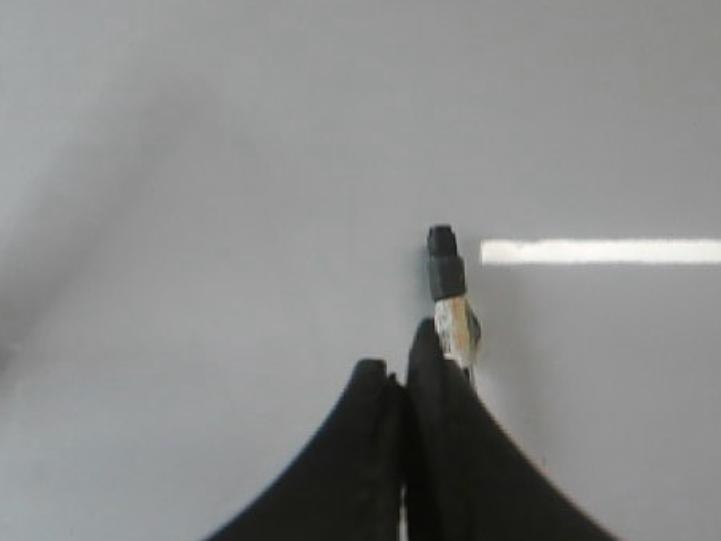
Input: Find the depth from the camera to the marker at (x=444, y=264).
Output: 41.7 centimeters.
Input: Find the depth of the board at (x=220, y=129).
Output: 46.3 centimeters.
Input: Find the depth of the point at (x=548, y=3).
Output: 44.5 centimeters.
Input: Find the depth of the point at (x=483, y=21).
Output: 44.8 centimeters.
